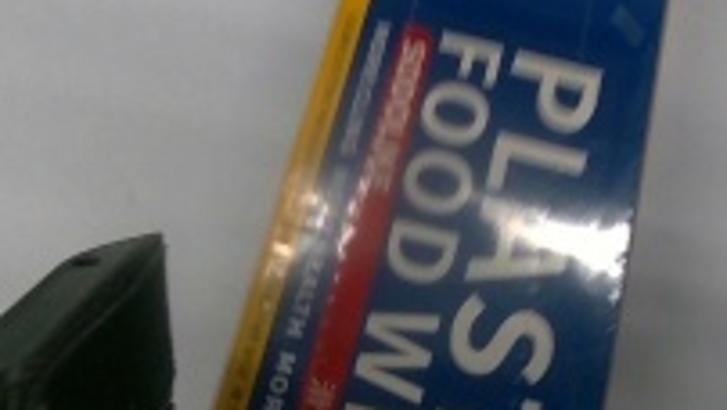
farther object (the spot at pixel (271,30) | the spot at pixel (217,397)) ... the spot at pixel (271,30)
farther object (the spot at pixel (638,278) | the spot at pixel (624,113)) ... the spot at pixel (638,278)
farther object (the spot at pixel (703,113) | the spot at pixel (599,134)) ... the spot at pixel (703,113)
